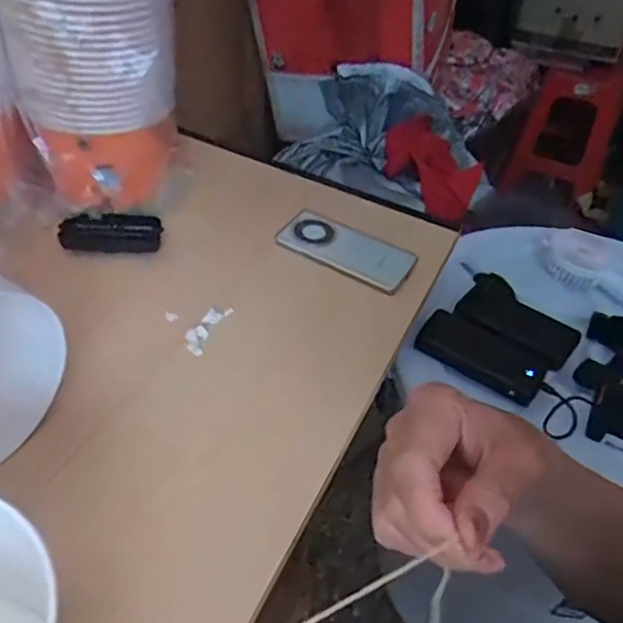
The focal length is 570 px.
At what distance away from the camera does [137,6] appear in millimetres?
514

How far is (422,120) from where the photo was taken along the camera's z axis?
1286 mm

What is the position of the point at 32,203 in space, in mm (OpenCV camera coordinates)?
(-301, -117, 617)

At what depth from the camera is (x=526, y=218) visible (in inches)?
97.25

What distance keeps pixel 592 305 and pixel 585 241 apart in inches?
4.22

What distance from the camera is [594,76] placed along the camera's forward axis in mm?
2393

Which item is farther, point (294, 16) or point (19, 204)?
point (294, 16)

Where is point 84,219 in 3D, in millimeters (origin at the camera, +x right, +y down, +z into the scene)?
(-265, -108, 671)

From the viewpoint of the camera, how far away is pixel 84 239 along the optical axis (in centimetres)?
65.7

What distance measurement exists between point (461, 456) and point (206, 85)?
4.358 feet

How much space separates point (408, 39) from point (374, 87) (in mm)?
121

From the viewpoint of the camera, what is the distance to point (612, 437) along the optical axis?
2.166 ft

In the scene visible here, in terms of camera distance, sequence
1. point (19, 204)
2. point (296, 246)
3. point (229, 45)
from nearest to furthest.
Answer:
point (19, 204), point (296, 246), point (229, 45)

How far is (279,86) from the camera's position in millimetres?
1362

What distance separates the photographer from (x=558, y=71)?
2.046m

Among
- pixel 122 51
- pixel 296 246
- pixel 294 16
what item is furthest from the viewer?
pixel 294 16

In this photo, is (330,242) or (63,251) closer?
(63,251)

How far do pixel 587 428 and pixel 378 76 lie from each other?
2.834ft

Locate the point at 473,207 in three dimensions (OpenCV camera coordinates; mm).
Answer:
(409, -263, 1447)

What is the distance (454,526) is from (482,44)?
169.9cm

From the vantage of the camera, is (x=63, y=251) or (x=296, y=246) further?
(x=296, y=246)

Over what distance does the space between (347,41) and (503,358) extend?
75.6 centimetres

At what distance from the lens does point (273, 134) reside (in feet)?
4.900
